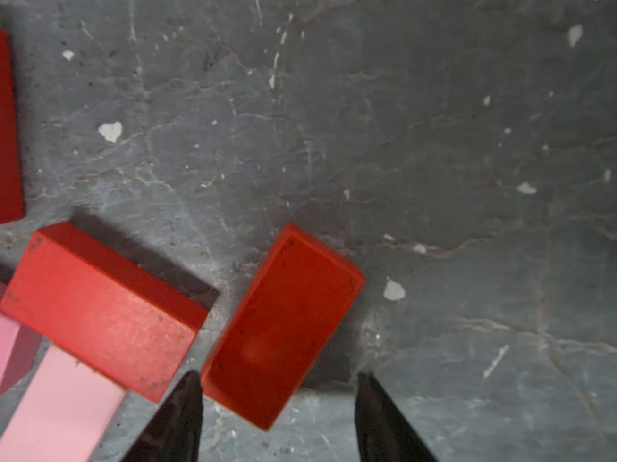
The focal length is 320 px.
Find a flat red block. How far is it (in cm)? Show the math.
Location: (283, 324)
Endpoints: (228, 408), (329, 248)
Size in the image = √((329 - 228)² + (408 - 248)²) = 189 px
True size ≈ 6.1 cm
Distance = focal length · true size / size in the image = 320 · 6.1 / 189 = 10.3 cm
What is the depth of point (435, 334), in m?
0.12
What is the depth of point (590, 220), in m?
0.11
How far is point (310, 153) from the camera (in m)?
0.11
